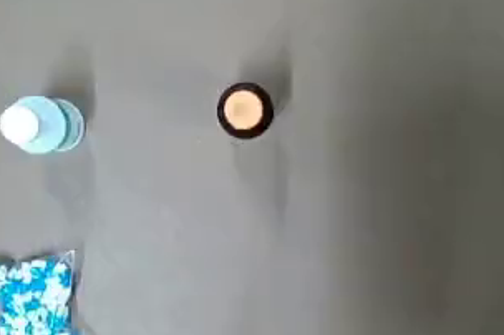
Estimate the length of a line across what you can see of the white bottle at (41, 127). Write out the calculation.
Physical span ~ 4.4 cm
Edge pixels: (41, 97), (41, 153)
Span in the image = 153 - 97 = 56 px
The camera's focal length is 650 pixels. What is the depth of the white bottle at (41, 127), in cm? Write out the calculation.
Distance from the camera = focal length * physical span / span in the image = 650 * 4.4 / 56 = 51.1 cm
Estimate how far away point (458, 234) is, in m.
0.597
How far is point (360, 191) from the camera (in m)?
0.589
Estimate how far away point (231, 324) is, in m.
0.610
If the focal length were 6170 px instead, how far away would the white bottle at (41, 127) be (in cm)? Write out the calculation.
Distance from the camera = focal length * physical span / span in the image = 6170 * 4.4 / 56 = 484.8 cm
